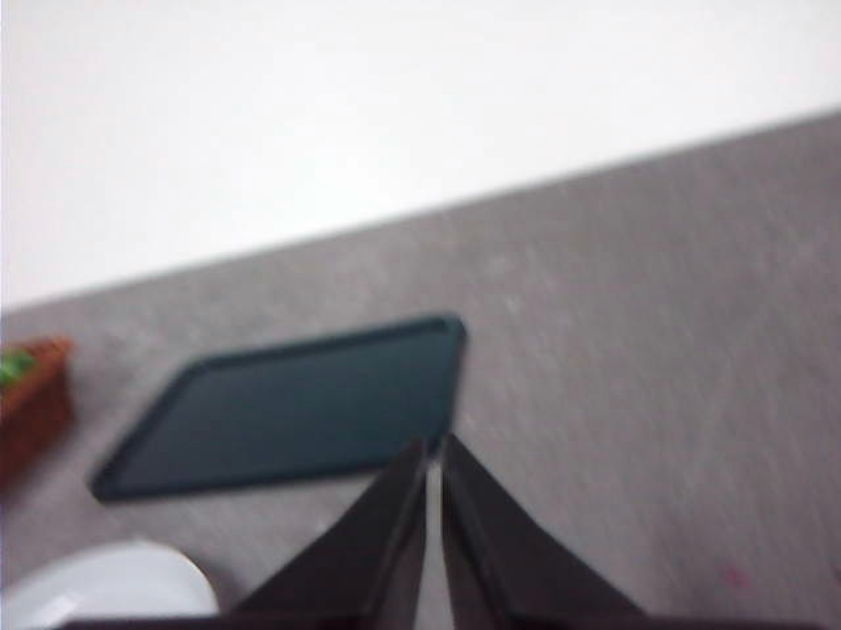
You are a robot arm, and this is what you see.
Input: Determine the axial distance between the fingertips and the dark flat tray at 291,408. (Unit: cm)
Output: Around 27.8 cm
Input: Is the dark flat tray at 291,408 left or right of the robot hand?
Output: Left
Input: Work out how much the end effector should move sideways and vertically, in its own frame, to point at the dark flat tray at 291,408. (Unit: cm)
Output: Left by 10.3 cm and down by 15.2 cm
